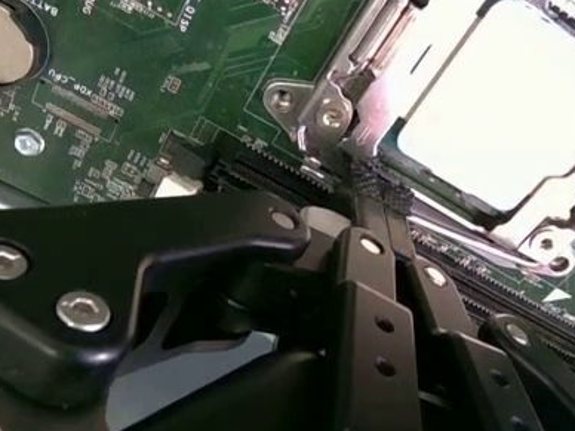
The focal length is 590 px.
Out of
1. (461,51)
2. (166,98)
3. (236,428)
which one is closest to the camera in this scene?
(236,428)

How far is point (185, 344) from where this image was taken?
0.106m

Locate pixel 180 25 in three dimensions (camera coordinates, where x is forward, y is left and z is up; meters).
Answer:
(0.144, 0.025, 0.045)

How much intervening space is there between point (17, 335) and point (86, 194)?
108 mm

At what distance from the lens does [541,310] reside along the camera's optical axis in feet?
0.579

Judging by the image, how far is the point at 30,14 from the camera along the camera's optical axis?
14.4 centimetres

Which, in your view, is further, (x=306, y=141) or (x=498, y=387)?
(x=306, y=141)

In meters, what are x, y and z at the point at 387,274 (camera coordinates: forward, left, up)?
(0.111, -0.019, -0.011)

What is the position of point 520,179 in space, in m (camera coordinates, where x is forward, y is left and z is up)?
(0.149, -0.060, 0.009)

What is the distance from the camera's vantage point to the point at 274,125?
0.154 m

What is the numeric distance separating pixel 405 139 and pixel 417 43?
23 millimetres

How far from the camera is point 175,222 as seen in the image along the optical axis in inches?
3.82

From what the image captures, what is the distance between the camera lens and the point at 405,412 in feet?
0.241

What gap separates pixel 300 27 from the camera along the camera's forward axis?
0.141m

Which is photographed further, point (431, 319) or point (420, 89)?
point (420, 89)

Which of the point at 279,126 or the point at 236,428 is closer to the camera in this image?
the point at 236,428

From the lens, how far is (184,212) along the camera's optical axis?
0.331 feet

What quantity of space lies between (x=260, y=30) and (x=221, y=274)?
67 millimetres

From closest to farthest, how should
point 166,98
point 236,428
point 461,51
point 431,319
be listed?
point 236,428, point 431,319, point 461,51, point 166,98

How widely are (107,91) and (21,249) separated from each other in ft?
0.278

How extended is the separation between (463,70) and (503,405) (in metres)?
0.080

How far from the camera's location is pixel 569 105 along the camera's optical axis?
13.7cm
